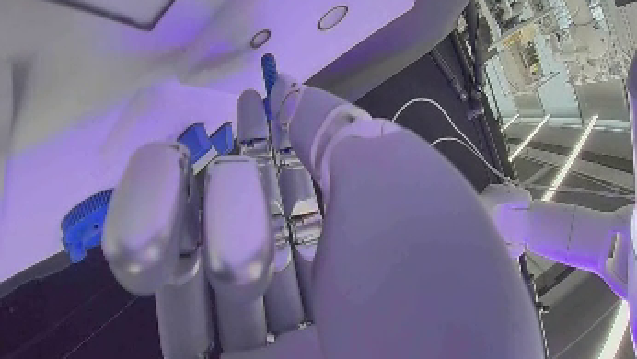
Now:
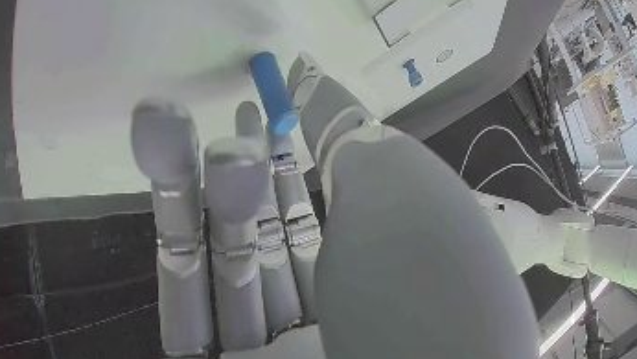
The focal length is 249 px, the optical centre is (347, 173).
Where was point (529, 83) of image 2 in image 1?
[454, 44]
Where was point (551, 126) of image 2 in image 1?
[478, 89]
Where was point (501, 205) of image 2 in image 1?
hidden
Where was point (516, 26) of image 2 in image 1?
out of view
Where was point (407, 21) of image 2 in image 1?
out of view
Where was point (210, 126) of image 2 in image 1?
out of view
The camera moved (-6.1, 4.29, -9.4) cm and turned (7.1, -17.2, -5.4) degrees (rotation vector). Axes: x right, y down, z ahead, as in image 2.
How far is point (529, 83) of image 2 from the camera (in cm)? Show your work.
Match in image 1: (454, 44)
Lens distortion: too large to triangulate
Depth by eye ≈ 68.1 cm
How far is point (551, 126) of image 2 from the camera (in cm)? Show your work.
Match in image 1: (478, 89)
Lens distortion: too large to triangulate
Depth by eye ≈ 60.8 cm
